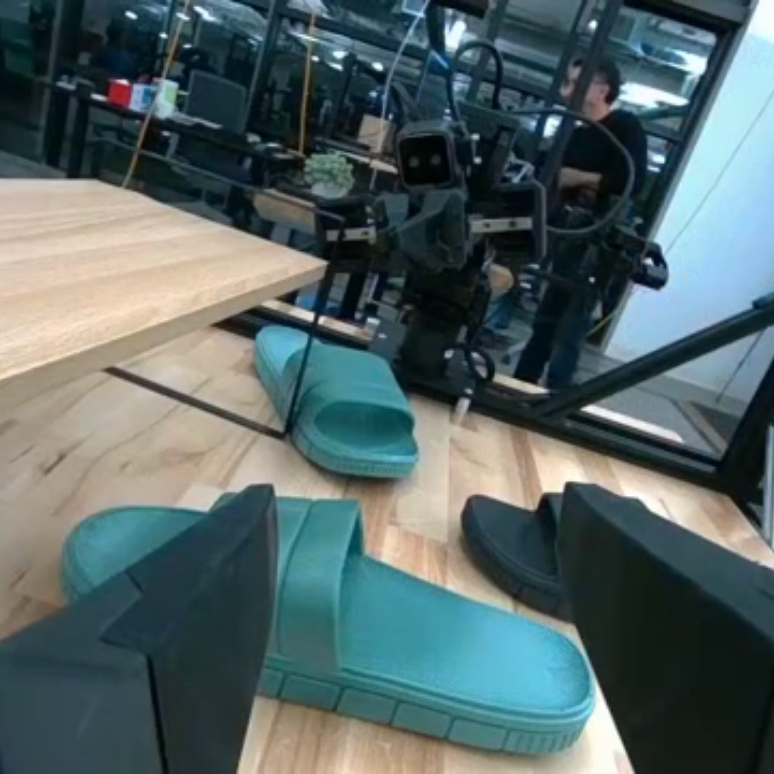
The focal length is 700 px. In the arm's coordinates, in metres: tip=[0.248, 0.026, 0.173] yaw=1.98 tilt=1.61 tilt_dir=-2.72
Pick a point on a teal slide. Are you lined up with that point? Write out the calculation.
Teal slide: pixel (394, 654)
Where the gripper would land if it went straight down: (340, 736)
Error right in the image ≈ 0.052 m
Error up in the image ≈ 0.176 m
Image right, in the arm's axes = (cos(yaw), sin(yaw)) = (cos(1.98), sin(1.98)) = (-0.398, 0.917)
Image up, in the arm's axes = (-sin(yaw), cos(yaw)) = (-0.917, -0.398)
Move = error right × image right + error up × image up = 0.052 × (-0.398, 0.917) + 0.176 × (-0.917, -0.398) = (-0.182, -0.022) m
New position = tip + move = (0.248, 0.026) + (-0.182, -0.022) = (0.066, 0.004) m
Distance to move = √((-0.182)² + (-0.022)²) = 0.183 m
Lined up (within 0.02 m)? 0.183 ≥ 0.02, so no
